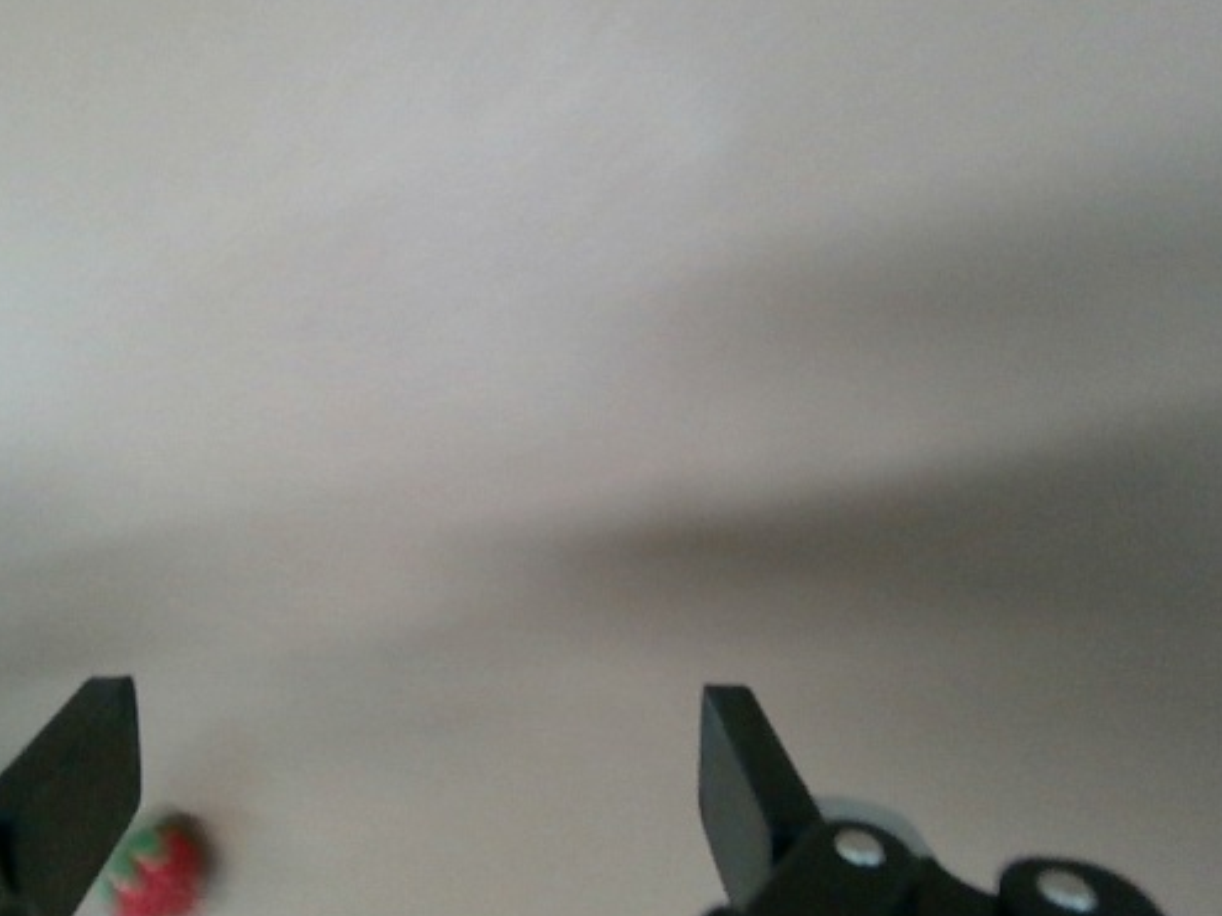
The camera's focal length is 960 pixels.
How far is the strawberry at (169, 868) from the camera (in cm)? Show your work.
Real size ≈ 3.8 cm
Endpoints: (106, 900), (210, 848)
Size in pixels = √((210 - 106)² + (900 - 848)²) = 116 px
Depth = focal length × real size / size in pixels = 960 × 3.8 / 116 = 31.4 cm
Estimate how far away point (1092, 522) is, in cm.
23.9
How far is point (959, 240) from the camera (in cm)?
23.6
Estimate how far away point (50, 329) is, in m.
0.318
